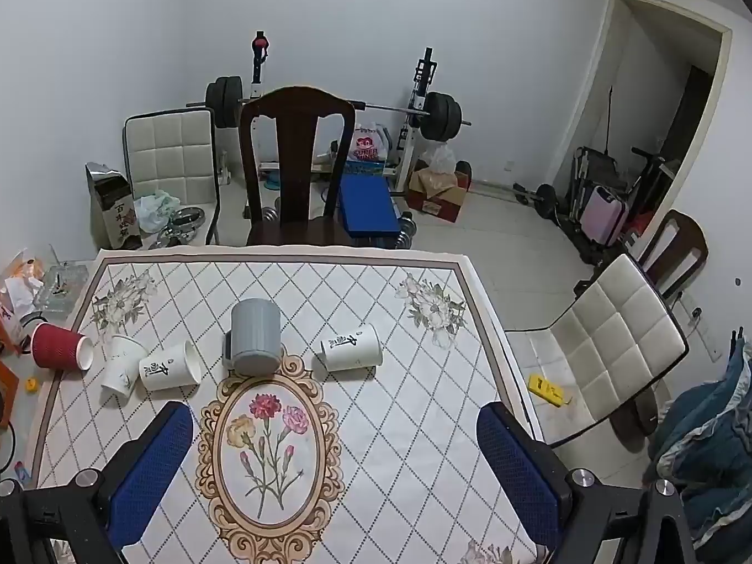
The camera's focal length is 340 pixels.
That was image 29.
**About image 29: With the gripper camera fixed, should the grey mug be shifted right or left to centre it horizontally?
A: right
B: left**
A

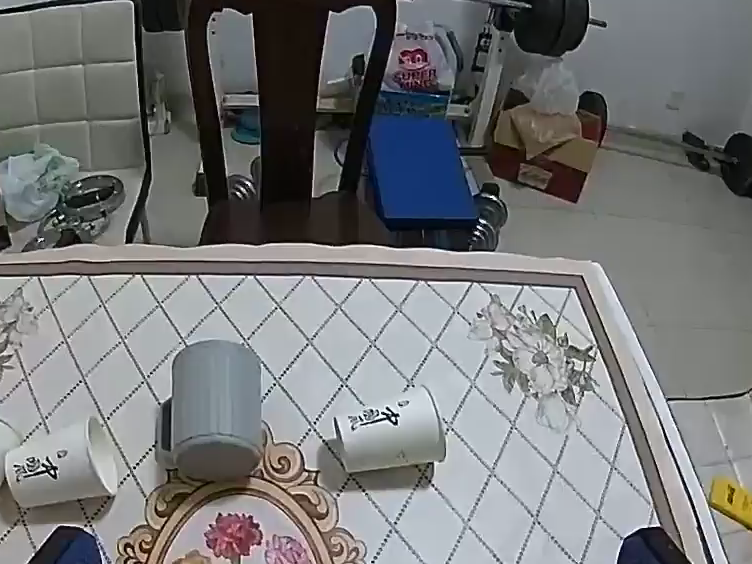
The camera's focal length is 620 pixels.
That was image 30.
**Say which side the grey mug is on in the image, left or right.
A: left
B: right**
A

